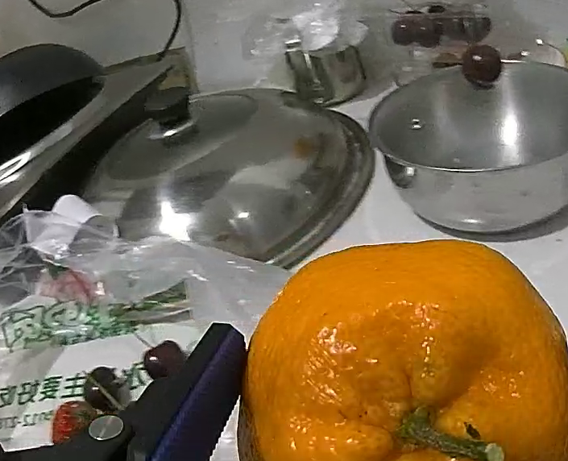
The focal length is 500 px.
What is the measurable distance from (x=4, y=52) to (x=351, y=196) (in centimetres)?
79.5

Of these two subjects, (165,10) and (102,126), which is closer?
(102,126)

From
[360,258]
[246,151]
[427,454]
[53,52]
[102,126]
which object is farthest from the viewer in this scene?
[53,52]

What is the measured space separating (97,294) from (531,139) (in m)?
0.33

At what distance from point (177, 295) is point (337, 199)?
14.4 centimetres

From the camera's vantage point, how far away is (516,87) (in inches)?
12.39

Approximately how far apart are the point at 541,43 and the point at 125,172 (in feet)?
1.54

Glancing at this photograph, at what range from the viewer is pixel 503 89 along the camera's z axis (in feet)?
1.04

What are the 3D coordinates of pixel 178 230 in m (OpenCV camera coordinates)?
(-0.080, 0.000, 0.367)

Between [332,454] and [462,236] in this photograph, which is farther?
[462,236]

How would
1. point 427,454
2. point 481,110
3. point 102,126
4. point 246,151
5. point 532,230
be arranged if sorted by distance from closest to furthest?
point 427,454, point 532,230, point 481,110, point 246,151, point 102,126

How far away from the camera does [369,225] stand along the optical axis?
360 millimetres

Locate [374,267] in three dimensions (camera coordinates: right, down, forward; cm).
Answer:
(1.9, 0.8, 10.2)

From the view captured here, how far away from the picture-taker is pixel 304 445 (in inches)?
3.34

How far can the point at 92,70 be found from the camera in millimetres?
669

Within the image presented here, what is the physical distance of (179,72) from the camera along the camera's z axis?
69.0 centimetres

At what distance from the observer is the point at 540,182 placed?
260mm

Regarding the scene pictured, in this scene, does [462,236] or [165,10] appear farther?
[165,10]

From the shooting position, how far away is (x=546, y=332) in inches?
3.53

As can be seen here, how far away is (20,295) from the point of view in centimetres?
37.7

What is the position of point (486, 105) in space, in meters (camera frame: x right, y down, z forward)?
(0.141, -0.089, 0.321)

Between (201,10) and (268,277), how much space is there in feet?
1.73
